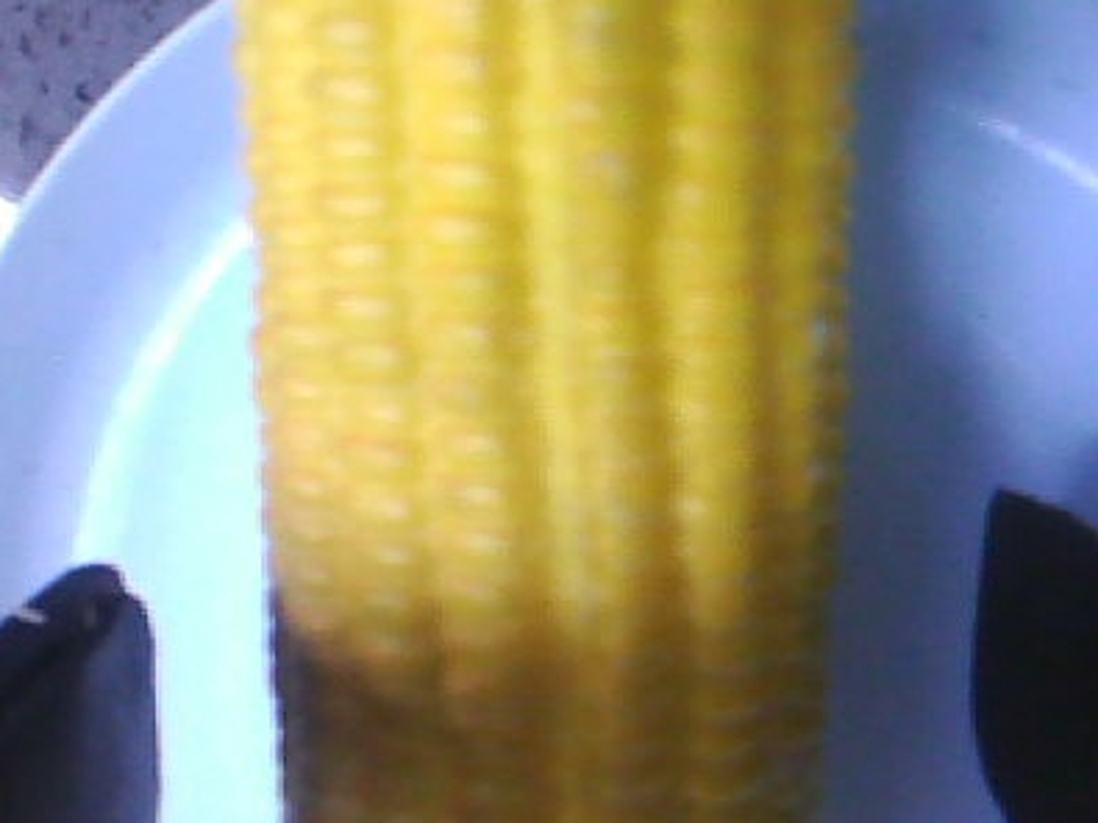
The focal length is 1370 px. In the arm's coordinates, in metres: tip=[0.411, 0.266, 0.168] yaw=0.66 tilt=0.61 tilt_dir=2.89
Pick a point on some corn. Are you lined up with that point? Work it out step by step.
Corn: pixel (543, 145)
Spot straight below the gripper: (582, 655)
Offset right in the image ≈ 0.007 m (as if seen from straight overhead; perspective puts the point's pixel left of the landing spot)
Offset up in the image ≈ 0.040 m
Image right, in the arm's axes = (cos(yaw), sin(yaw)) = (cos(0.66), sin(0.66)) = (0.790, 0.613)
Image up, in the arm's axes = (-sin(yaw), cos(yaw)) = (-0.613, 0.790)
Move = offset right × image right + offset up × image up = 0.007 × (0.790, 0.613) + 0.040 × (-0.613, 0.790) = (-0.019, 0.036) m
New position = tip + move = (0.411, 0.266) + (-0.019, 0.036) = (0.392, 0.302) m
Length of the move = √((-0.019)² + 0.036²) = 0.041 m
Lined up (within 0.02 m)? 0.041 ≥ 0.02, so no
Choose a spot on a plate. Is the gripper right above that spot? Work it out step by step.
Plate: pixel (1057, 257)
Spot straight below the gripper: (582, 655)
Offset right in the image ≈ 0.038 m
Offset up in the image ≈ 0.035 m
Image right, in the arm's axes = (cos(yaw), sin(yaw)) = (cos(0.66), sin(0.66)) = (0.790, 0.613)
Image up, in the arm's axes = (-sin(yaw), cos(yaw)) = (-0.613, 0.790)
Move = offset right × image right + offset up × image up = 0.038 × (0.790, 0.613) + 0.035 × (-0.613, 0.790) = (0.009, 0.051) m
New position = tip + move = (0.411, 0.266) + (0.009, 0.051) = (0.420, 0.317) m
Length of the move = √(0.009² + 0.051²) = 0.052 m
Lined up (within 0.02 m)? 0.052 ≥ 0.02, so no
